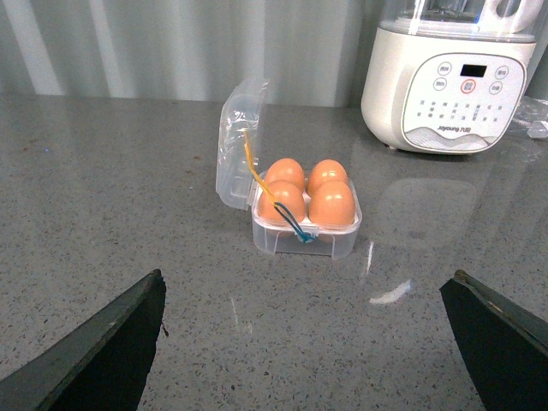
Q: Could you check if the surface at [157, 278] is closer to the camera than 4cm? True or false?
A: False
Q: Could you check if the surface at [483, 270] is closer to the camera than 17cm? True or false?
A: False
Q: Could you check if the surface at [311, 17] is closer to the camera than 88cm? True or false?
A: True
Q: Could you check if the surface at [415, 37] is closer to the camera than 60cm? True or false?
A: True
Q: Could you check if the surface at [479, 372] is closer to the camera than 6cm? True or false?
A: False
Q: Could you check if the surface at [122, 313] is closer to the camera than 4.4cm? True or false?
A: False
